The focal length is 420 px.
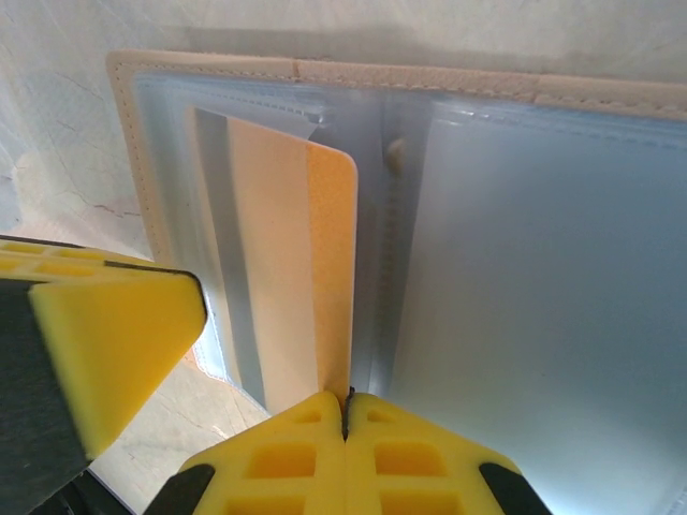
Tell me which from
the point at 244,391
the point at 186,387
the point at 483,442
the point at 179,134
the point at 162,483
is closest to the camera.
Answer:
the point at 483,442

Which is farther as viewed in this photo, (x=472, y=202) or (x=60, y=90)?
(x=60, y=90)

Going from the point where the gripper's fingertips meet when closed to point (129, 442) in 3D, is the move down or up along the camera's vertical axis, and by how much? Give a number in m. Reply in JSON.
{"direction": "down", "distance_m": 0.066}

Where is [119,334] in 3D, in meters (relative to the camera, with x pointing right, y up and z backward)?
(-0.045, -0.015, -0.086)

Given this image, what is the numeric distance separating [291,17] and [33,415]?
90 mm

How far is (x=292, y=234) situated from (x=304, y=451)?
42 mm

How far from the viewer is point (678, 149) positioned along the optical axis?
0.05 m

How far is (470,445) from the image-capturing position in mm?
68

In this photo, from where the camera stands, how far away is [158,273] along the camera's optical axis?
0.331 feet

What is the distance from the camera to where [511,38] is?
0.07 meters

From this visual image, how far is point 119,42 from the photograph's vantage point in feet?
0.37

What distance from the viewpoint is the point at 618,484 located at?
7.4cm

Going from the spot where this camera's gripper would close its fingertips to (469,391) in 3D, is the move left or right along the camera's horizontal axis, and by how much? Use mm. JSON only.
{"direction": "right", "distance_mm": 25}

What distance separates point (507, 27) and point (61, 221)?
0.18 meters

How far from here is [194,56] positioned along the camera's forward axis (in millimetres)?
101

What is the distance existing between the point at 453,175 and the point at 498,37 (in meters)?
0.02

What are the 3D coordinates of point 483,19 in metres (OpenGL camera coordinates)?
(0.023, 0.038, -0.067)

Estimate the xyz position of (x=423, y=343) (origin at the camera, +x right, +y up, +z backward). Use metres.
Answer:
(0.018, -0.018, -0.088)

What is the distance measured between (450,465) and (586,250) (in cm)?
3.8

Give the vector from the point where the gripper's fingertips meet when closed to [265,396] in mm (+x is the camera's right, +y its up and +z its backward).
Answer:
(-23, -5, -31)

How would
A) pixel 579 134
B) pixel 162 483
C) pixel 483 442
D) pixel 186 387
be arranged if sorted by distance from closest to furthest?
pixel 579 134 → pixel 483 442 → pixel 186 387 → pixel 162 483

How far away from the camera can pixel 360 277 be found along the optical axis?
3.51 inches

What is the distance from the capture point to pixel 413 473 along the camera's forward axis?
72mm

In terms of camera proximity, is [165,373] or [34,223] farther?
[34,223]

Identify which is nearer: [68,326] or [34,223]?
[68,326]

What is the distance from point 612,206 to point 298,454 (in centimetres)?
6.2

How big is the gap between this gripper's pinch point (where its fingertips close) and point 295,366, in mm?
20
